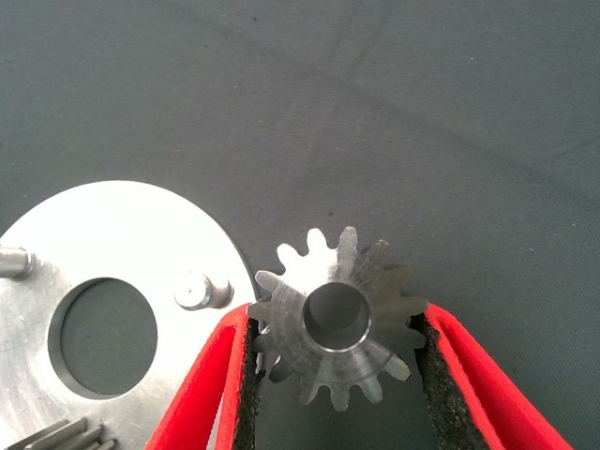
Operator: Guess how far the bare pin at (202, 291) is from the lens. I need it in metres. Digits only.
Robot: 0.124
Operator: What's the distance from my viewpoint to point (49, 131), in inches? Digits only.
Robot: 6.8
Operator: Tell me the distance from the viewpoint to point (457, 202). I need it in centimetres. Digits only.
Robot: 15.3
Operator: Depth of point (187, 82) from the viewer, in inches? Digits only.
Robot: 6.7
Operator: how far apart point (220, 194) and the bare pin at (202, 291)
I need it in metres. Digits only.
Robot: 0.053
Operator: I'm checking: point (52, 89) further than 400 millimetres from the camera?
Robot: no
